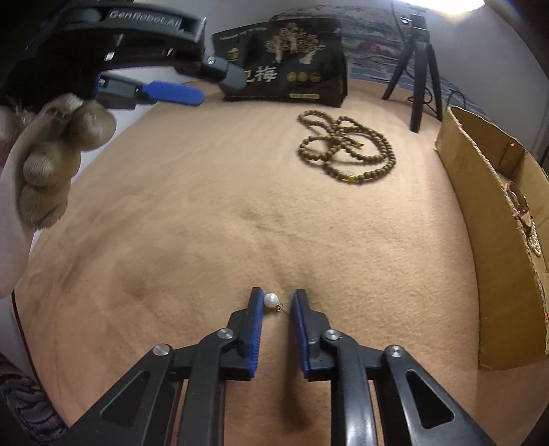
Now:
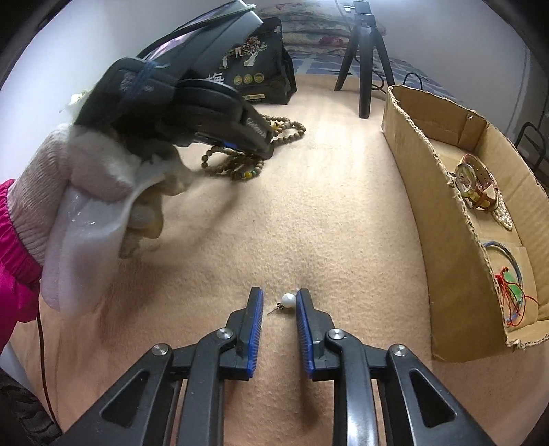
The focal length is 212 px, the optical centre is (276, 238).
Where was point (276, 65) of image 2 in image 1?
[335, 66]
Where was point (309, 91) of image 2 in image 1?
[360, 97]
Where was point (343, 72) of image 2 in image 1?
[393, 82]
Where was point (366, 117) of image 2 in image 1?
[417, 131]
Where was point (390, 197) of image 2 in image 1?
[450, 216]
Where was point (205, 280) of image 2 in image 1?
[281, 286]
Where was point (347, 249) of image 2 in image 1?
[420, 263]
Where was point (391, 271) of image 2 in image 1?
[453, 287]
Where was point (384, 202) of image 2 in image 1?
[445, 221]
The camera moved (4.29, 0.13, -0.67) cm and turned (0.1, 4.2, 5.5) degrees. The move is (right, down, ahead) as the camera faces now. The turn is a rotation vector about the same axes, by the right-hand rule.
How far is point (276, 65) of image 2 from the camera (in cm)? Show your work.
In image 1: (335, 66)
Lens distortion: too large to triangulate
Estimated depth ~ 22.8 cm
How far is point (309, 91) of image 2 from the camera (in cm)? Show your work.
In image 1: (360, 97)
Lens distortion: too large to triangulate
Estimated depth ~ 30.5 cm
